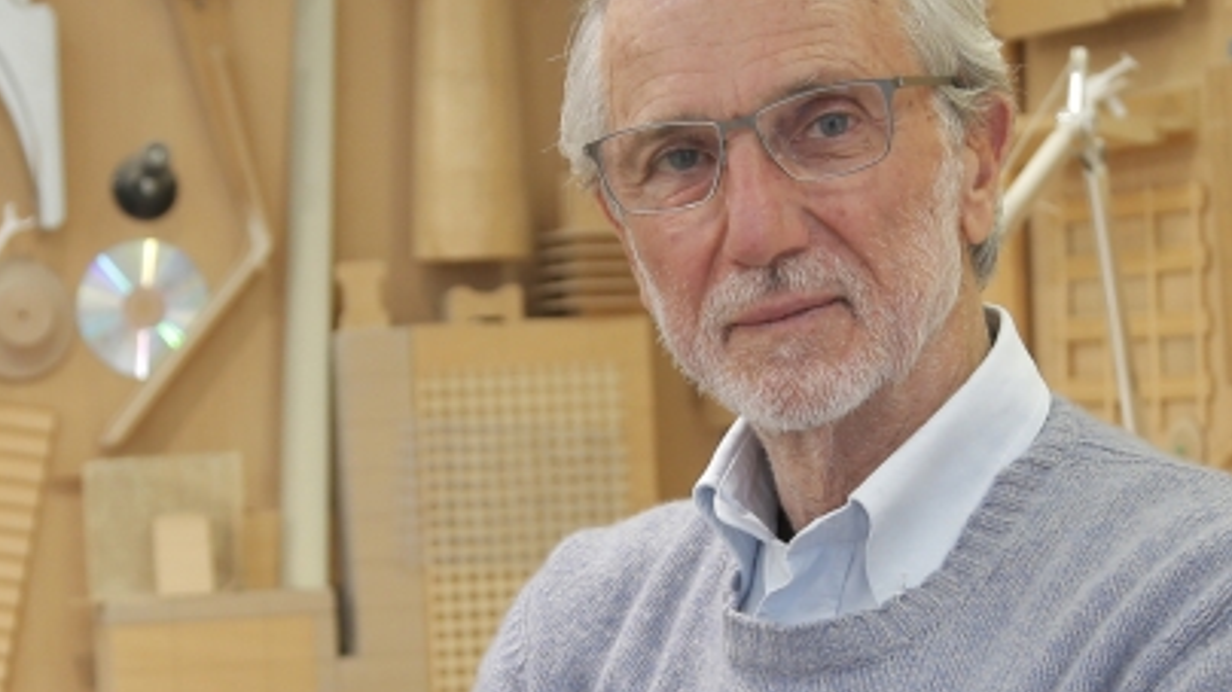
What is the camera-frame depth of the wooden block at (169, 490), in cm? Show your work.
Opposite edges: (83, 524), (242, 524)
Real span across the line of sight: about 22.8 cm
Span in pixels = 242 - 83 = 159 px
Focal length: about 3210 px
Depth = focal length * real span / span in pixels = 3210 * 22.8 / 159 = 460.3 cm
